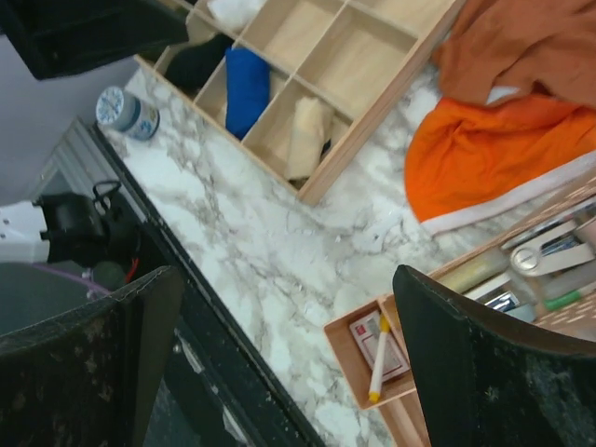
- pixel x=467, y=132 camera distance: 39.2 centimeters
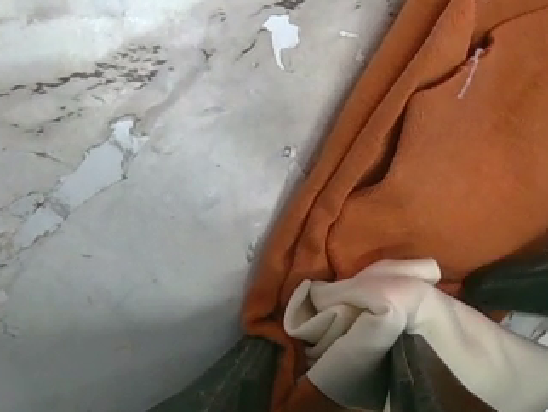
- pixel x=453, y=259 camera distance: 16.4 centimeters
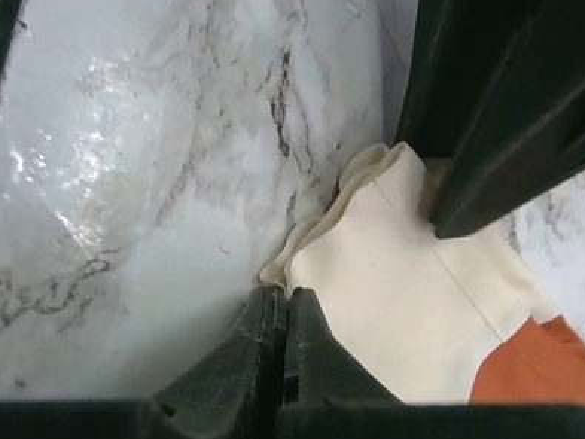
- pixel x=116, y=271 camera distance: 13.6 centimeters
